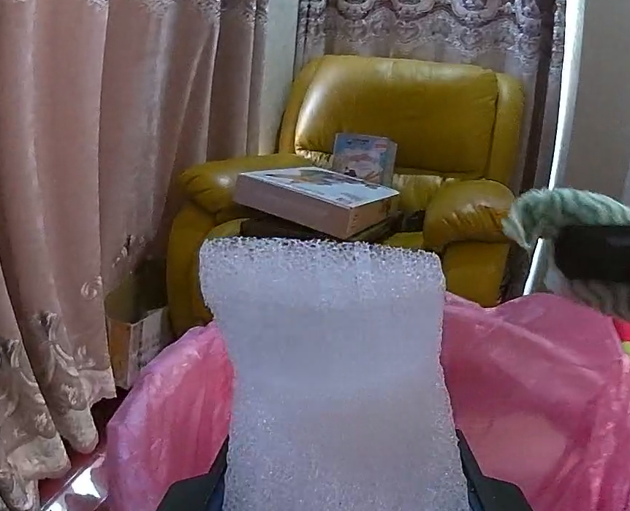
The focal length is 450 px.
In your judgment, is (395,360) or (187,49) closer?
(395,360)

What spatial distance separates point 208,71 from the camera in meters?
1.275

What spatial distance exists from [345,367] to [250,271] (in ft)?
0.092

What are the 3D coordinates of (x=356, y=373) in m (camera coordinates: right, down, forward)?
(0.009, 0.025, 0.093)

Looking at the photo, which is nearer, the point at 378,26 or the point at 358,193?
the point at 358,193

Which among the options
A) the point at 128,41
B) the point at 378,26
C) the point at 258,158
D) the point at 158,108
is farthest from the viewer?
the point at 378,26

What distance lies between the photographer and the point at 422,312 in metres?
0.095

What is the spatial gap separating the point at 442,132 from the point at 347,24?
2.336 ft

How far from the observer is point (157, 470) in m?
0.146

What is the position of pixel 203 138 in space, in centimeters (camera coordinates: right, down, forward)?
(-34.8, -37.4, 135.6)

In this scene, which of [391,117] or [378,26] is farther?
[378,26]

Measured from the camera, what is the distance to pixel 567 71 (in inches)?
53.75

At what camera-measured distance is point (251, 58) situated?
1.371 meters

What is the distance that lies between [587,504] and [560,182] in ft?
5.022

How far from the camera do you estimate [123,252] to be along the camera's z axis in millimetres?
1141

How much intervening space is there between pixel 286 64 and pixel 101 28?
953 mm

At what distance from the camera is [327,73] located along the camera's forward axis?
1.567 metres

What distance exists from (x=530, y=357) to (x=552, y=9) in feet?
5.572

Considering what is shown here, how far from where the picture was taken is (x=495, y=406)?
0.202 metres

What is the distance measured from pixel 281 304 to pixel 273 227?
0.926 meters

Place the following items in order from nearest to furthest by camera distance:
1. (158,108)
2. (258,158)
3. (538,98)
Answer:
1. (158,108)
2. (258,158)
3. (538,98)

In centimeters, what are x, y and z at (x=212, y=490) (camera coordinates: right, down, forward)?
(-2.2, 4.8, 8.3)

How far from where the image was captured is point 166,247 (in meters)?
1.289
